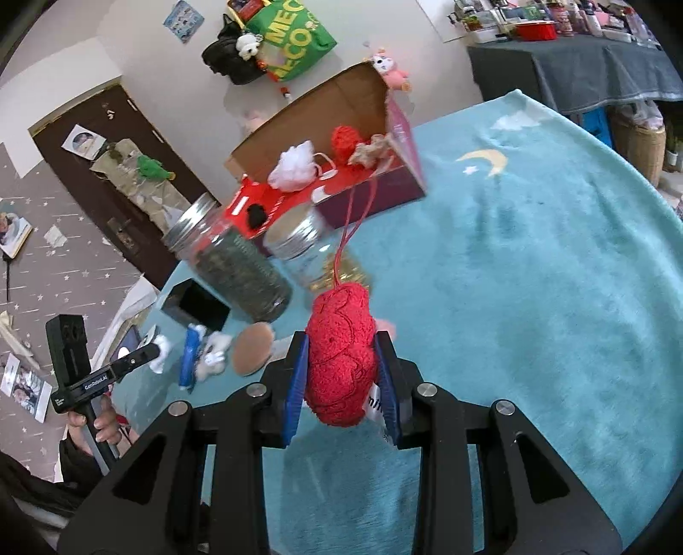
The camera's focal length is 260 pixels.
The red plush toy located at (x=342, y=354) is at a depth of 0.11 meters.
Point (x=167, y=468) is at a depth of 0.04 meters.
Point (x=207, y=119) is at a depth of 1.28 meters.
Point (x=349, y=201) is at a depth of 0.25 meters.
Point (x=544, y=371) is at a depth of 0.09 meters.
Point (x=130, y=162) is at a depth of 1.14 meters.
